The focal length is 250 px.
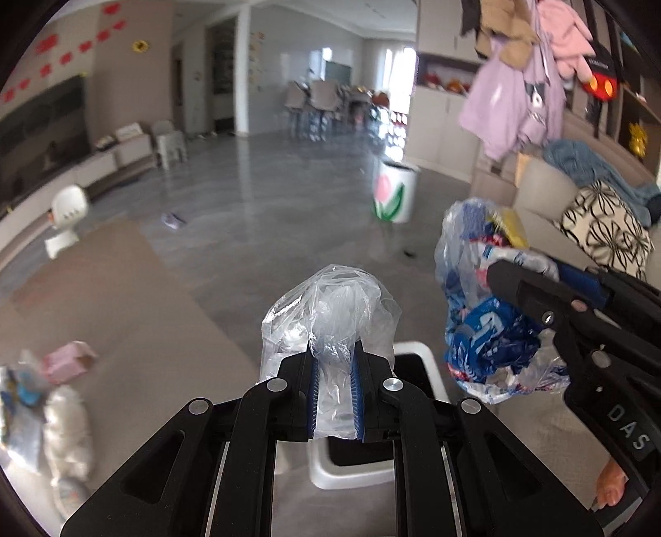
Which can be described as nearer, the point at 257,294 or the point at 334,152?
the point at 257,294

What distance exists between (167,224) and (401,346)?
1.426m

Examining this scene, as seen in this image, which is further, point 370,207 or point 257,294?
point 370,207

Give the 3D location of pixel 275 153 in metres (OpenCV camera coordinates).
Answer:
(-0.594, -1.323, 2.447)

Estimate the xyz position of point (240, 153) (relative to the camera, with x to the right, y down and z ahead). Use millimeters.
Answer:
(-999, -1360, 2442)

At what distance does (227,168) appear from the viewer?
2.004 meters

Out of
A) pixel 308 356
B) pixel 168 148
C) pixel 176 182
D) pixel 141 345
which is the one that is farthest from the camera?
pixel 168 148

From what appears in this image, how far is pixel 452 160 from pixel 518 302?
2.482 metres

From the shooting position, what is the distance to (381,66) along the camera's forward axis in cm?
394.5

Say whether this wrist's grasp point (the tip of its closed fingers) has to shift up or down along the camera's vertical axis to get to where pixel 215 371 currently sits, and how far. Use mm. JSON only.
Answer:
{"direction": "down", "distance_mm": 59}

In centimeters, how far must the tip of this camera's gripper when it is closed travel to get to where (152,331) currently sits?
24.6

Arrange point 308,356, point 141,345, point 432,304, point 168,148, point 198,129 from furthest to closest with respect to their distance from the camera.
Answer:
1. point 198,129
2. point 168,148
3. point 432,304
4. point 141,345
5. point 308,356

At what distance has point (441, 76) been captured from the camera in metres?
1.814

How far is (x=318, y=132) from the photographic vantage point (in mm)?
3327

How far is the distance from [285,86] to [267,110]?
536 mm

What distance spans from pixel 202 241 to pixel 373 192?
1138 millimetres

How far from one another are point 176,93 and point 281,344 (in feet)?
15.265

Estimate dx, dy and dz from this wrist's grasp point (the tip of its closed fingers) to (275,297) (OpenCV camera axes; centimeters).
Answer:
(-19.3, 3.6, 74.2)

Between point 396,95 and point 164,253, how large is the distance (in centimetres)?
522.3

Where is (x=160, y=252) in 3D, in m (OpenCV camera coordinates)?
(-0.836, -0.121, 1.035)

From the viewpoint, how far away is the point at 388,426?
71mm

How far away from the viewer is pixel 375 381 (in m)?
0.087

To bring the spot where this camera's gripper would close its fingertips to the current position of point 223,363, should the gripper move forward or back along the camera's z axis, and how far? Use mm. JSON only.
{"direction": "forward", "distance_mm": 100}

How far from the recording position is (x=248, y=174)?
1.871 m

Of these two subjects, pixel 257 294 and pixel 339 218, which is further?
pixel 339 218

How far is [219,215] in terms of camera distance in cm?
131.9

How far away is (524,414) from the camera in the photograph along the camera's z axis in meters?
0.248
